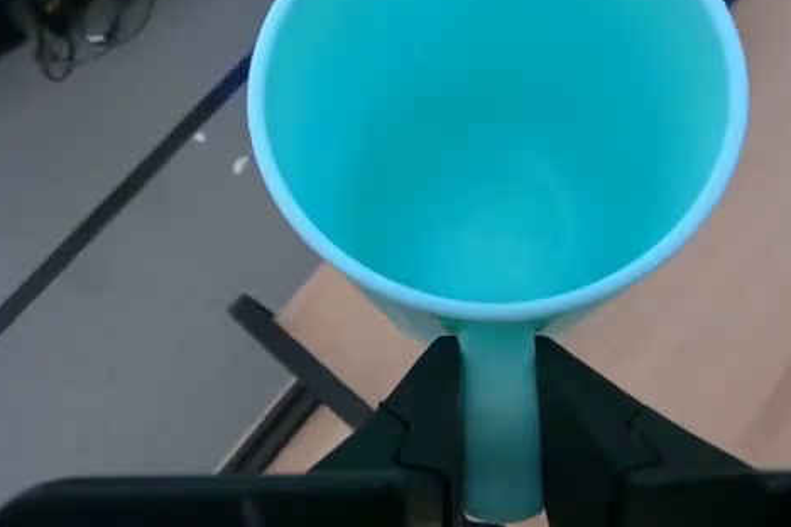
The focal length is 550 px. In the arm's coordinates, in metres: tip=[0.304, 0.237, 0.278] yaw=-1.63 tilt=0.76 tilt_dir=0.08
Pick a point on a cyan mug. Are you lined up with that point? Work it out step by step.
Cyan mug: at (499, 102)
Going straight down, the gripper lands at: (495, 365)
Gap right in the picture ≈ 0.003 m
Gap up in the picture ≈ 0.071 m
Picture right, in the arm's axes = (cos(yaw), sin(yaw)) = (cos(-1.63), sin(-1.63)) = (-0.059, -0.998)
Picture up, in the arm's axes = (-sin(yaw), cos(yaw)) = (0.998, -0.059)
Move = gap right × picture right + gap up × picture up = 0.003 × (-0.059, -0.998) + 0.071 × (0.998, -0.059) = (0.071, -0.007) m
Target = tip + move = (0.304, 0.237) + (0.071, -0.007) = (0.375, 0.230) m
Length of the move = √(0.071² + (-0.007)²) = 0.071 m
Lined up (within 0.02 m)? 0.071 ≥ 0.02, so no
